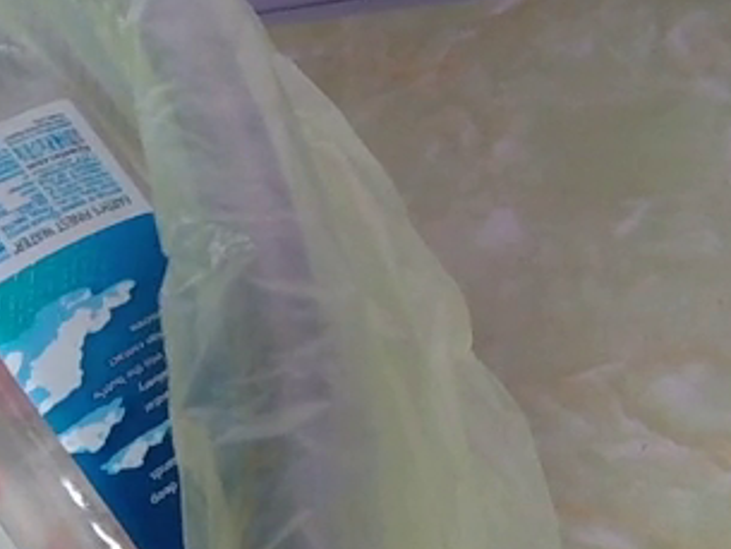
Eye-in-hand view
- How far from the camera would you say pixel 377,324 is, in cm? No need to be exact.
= 9
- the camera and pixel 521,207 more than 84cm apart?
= Nope
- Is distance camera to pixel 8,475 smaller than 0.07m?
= Nope
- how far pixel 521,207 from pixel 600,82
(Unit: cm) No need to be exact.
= 6
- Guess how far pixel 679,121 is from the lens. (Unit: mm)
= 387
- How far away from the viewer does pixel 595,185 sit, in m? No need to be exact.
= 0.39
